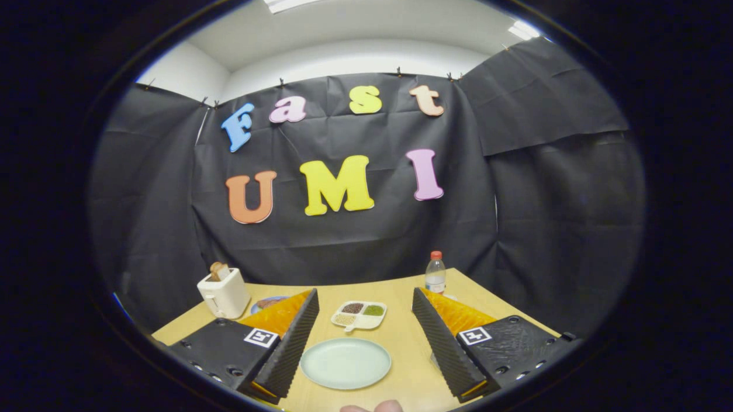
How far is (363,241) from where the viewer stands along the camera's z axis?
2.953 feet

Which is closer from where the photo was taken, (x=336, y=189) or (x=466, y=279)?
(x=466, y=279)

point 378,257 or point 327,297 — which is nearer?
point 327,297

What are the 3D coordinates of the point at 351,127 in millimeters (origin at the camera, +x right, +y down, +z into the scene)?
(-77, -457, 881)

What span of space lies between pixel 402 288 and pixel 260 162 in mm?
965

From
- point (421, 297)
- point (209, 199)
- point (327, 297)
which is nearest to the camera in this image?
point (421, 297)

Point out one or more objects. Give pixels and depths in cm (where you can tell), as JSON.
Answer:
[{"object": "pale green plate", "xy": [345, 363]}, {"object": "water bottle", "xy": [435, 272]}, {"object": "toaster", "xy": [223, 293], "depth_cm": 39.3}, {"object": "wooden table", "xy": [411, 346], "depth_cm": 32.2}]

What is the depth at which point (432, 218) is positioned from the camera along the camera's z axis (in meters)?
0.926

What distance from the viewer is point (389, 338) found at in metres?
0.373

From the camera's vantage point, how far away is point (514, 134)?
0.627 meters

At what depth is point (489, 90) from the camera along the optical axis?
0.654 meters

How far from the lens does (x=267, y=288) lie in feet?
2.325

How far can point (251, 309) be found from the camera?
0.469m

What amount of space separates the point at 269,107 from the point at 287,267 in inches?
40.94

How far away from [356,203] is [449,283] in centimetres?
59.2

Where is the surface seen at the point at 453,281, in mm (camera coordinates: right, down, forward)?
(363, 358, 665)

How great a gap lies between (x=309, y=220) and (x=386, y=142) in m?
0.589

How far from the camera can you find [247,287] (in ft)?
2.308
